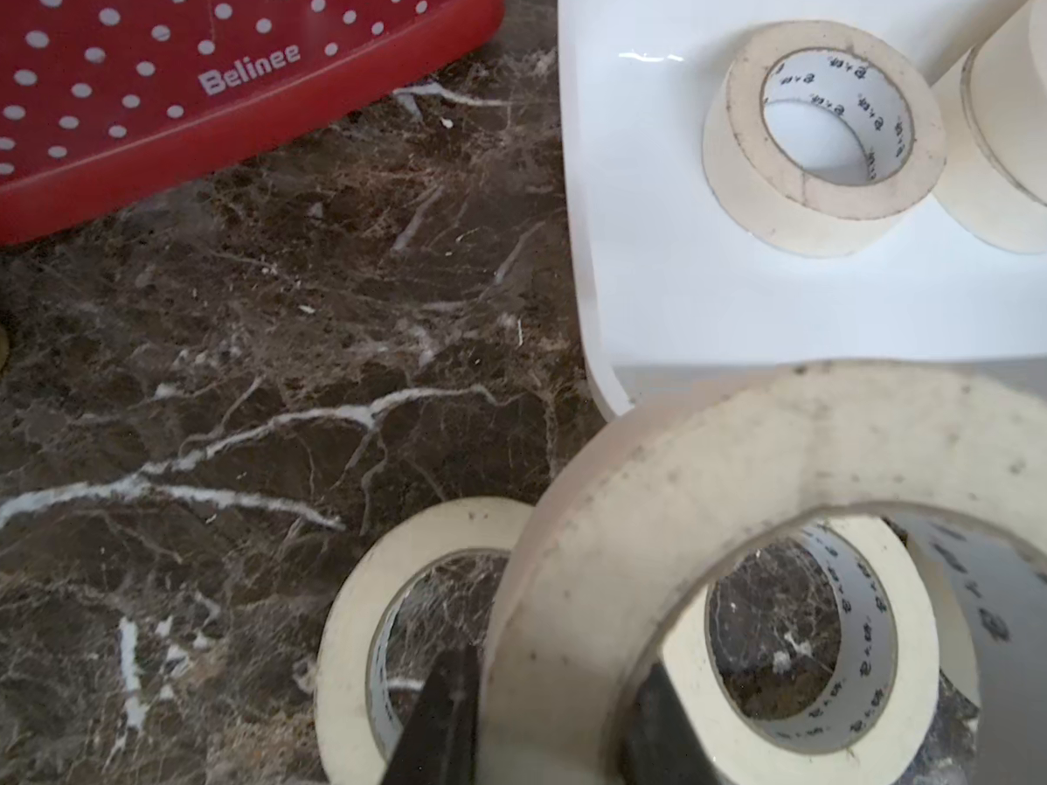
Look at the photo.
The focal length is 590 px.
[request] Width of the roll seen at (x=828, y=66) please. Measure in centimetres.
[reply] That'd be about 11.4 cm.
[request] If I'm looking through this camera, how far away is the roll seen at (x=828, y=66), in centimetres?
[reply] That's 32.3 cm.
